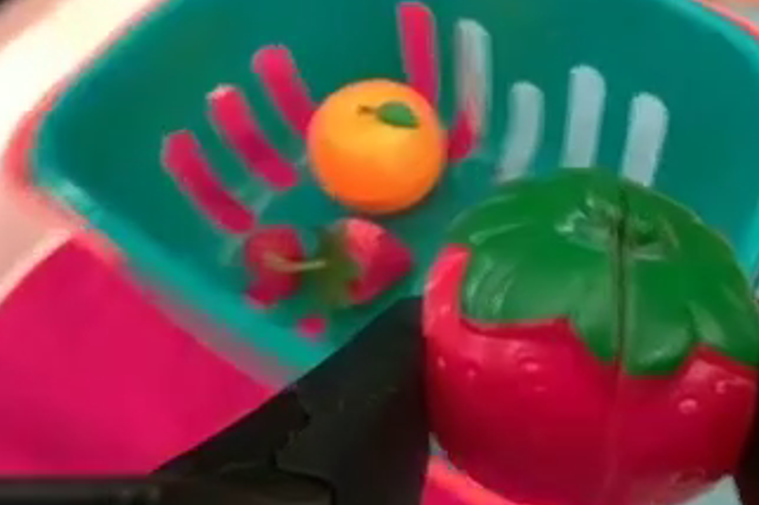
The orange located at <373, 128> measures 5 cm across.
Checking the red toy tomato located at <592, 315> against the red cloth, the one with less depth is the red toy tomato.
